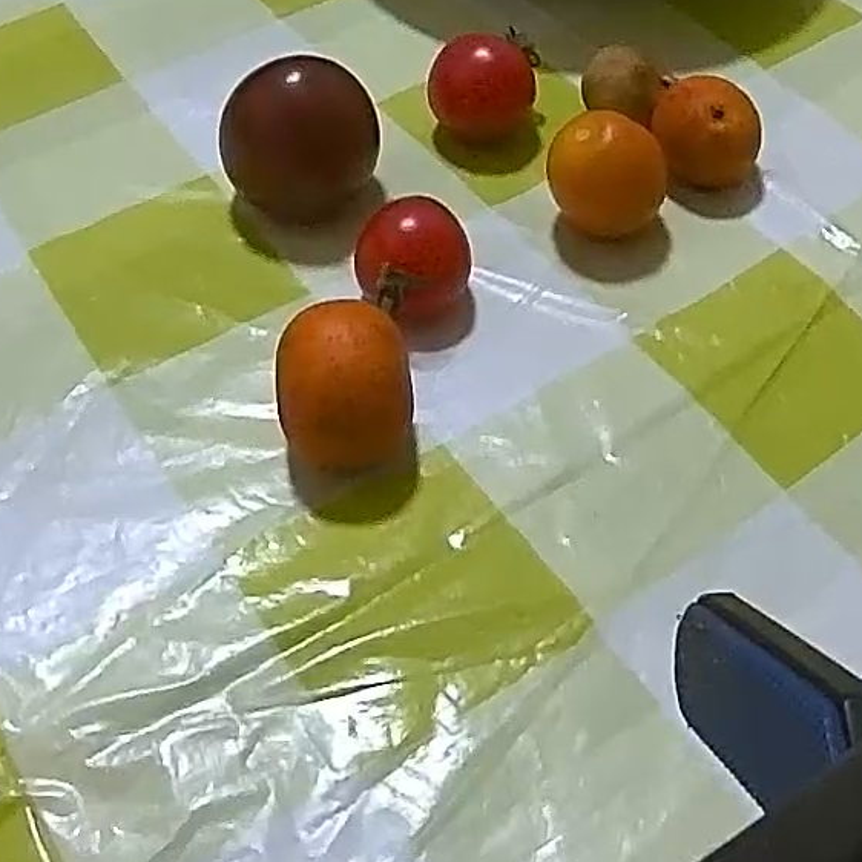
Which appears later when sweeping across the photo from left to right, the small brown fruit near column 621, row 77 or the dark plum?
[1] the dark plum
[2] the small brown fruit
[2] the small brown fruit
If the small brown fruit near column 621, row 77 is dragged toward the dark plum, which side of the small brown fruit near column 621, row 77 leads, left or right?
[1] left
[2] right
[1] left
